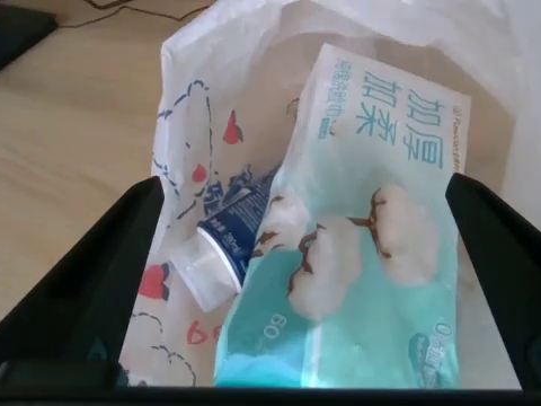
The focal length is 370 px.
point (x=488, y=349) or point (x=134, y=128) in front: point (x=488, y=349)
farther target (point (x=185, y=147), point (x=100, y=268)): point (x=185, y=147)
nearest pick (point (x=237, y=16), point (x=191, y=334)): point (x=237, y=16)
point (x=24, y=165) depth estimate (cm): 35.8
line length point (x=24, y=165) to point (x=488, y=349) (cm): 40.6
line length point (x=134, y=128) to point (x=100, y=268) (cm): 29.8
